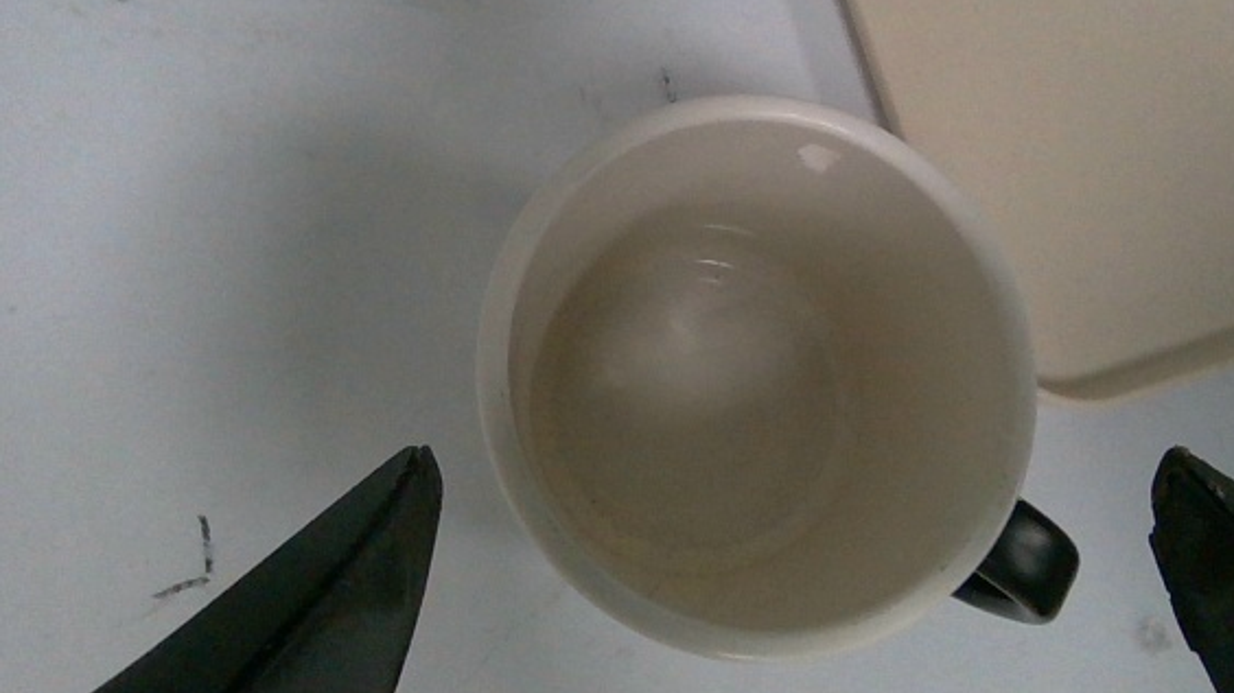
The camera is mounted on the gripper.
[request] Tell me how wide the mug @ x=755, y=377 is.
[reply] approx. 9.4 centimeters
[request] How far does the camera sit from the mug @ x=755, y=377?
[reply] approx. 22.9 centimeters
